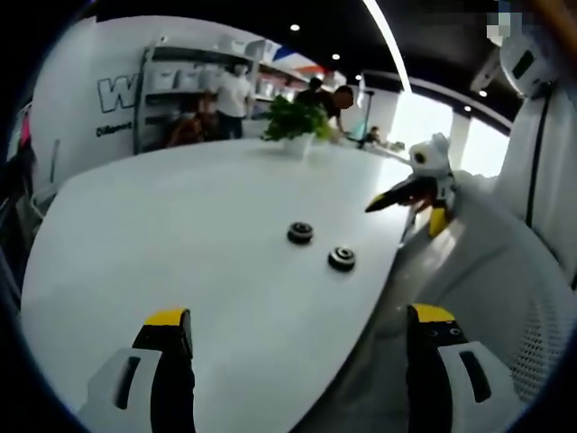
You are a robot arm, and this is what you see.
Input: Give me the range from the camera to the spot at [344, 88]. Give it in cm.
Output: 166.9 centimeters
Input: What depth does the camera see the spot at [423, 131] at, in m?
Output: 3.656 meters
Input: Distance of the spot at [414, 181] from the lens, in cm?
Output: 30.4 centimeters
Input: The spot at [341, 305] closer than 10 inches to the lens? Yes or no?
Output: Yes
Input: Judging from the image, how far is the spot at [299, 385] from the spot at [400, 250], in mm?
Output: 324 millimeters
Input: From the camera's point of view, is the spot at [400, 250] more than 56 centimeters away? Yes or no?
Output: No
